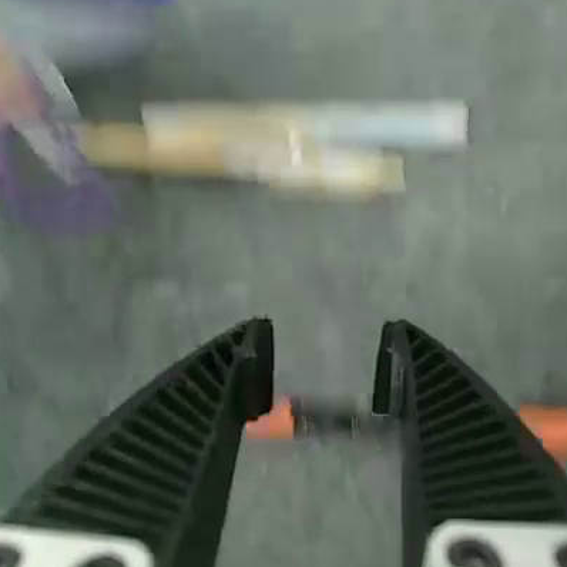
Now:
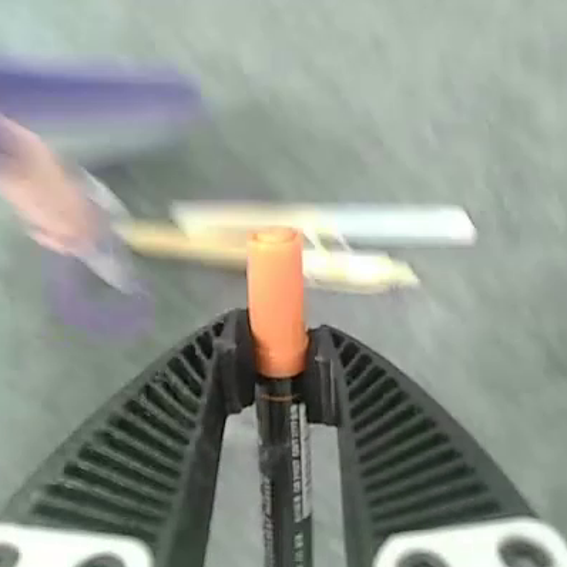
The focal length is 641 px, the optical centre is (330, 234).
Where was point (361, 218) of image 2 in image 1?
[345, 118]
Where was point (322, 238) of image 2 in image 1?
[302, 140]
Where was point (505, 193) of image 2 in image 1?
[503, 91]
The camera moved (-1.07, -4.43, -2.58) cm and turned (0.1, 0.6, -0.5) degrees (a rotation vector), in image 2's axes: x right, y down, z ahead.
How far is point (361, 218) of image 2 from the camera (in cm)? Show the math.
Match in image 1: (345, 118)
Lens distortion: small
Corrected for the turn = (345, 118) rotated by (-0.1, -0.6, 0.5) degrees = (339, 119)
Disparity in y = 119 − 218 = -99 px
Pixels from centre = 119 − 234 = -115 px
Depth = (focal length × move down − pixels from centre × move ahead) ÷ disparity = (641 × (-4.43) − (-115) × (-2.58)) ÷ (-99) = (-2839.63 − 296.7) ÷ (-99) = -3136.33 ÷ (-99) = 31.7 cm
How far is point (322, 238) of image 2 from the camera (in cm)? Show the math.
Match in image 1: (302, 140)
Lens distortion: small
Corrected for the turn = (302, 140) rotated by (-0.1, -0.6, 0.5) degrees = (296, 141)
Disparity in y = 141 − 238 = -97 px
Pixels from centre = 141 − 234 = -93 px
Depth = (focal length × move down − pixels from centre × move ahead) ÷ disparity = (641 × (-4.43) − (-93) × (-2.58)) ÷ (-97) = (-2839.63 − 239.94) ÷ (-97) = -3079.57 ÷ (-97) = 31.7 cm
